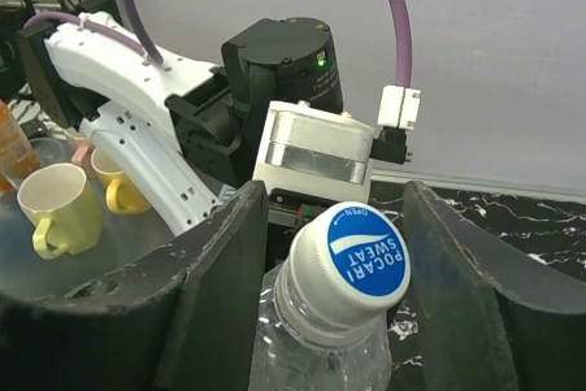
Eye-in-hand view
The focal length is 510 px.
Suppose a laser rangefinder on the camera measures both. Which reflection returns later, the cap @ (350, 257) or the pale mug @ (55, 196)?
the pale mug
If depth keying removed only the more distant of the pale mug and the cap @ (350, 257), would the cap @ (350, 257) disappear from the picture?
no
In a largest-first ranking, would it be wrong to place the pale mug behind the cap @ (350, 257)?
yes
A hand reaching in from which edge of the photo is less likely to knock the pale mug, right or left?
right
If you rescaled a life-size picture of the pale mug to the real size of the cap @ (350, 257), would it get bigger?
no
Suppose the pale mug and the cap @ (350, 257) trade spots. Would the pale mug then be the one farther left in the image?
no
